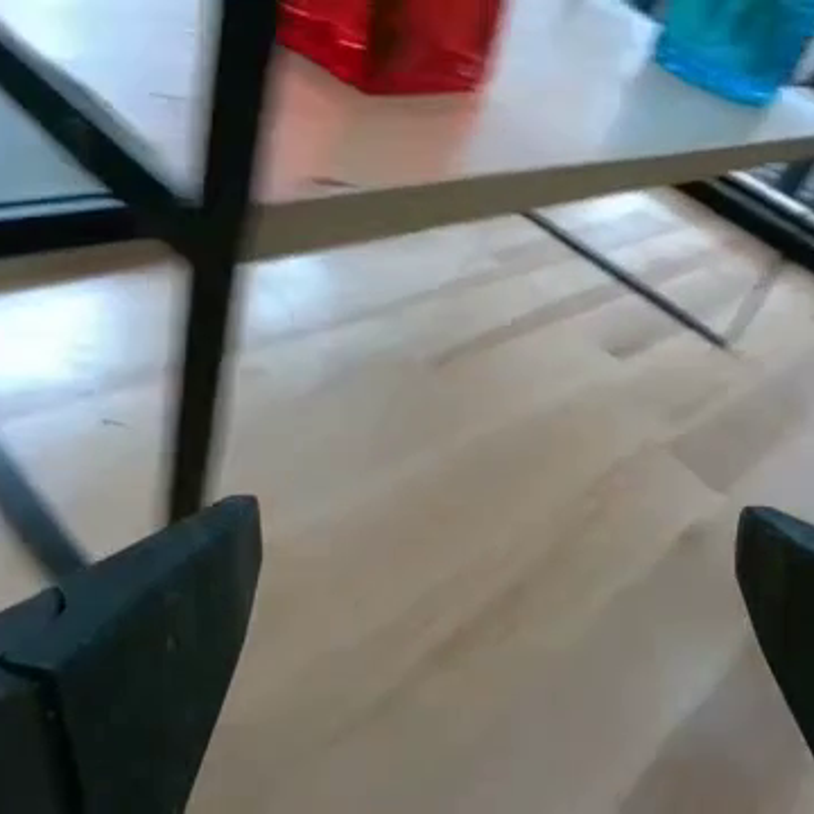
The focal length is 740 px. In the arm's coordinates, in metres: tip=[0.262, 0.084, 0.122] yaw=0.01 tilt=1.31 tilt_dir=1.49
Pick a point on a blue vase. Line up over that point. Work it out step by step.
Blue vase: at (733, 41)
Going straight down, the gripper lands: below the picture
Gap right in the picture ≈ 0.100 m
Gap up in the picture ≈ 0.272 m
Picture right, in the arm's axes = (cos(yaw), sin(yaw)) = (cos(0.01), sin(0.01)) = (1.000, 0.010)
Picture up, in the arm's axes = (-sin(yaw), cos(yaw)) = (-0.010, 1.000)
Move = gap right × picture right + gap up × picture up = 0.100 × (1.000, 0.010) + 0.272 × (-0.010, 1.000) = (0.097, 0.273) m
Goal = tip + move = (0.262, 0.084) + (0.097, 0.273) = (0.359, 0.357) m
Distance to move = √(0.097² + 0.273²) = 0.290 m
Lined up before the move (within 0.02 m)? 0.290 ≥ 0.02, so no
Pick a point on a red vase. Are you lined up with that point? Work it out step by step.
Red vase: at (401, 46)
Going straight down, the gripper lands: below the picture
Gap right in the picture ≈ -0.036 m
Gap up in the picture ≈ 0.110 m
Picture right, in the arm's axes = (cos(yaw), sin(yaw)) = (cos(0.01), sin(0.01)) = (1.000, 0.010)
Picture up, in the arm's axes = (-sin(yaw), cos(yaw)) = (-0.010, 1.000)
Move = gap right × picture right + gap up × picture up = -0.036 × (1.000, 0.010) + 0.110 × (-0.010, 1.000) = (-0.037, 0.110) m
Goal = tip + move = (0.262, 0.084) + (-0.037, 0.110) = (0.225, 0.194) m
Distance to move = √((-0.037)² + 0.110²) = 0.116 m
Lined up (within 0.02 m)? 0.116 ≥ 0.02, so no
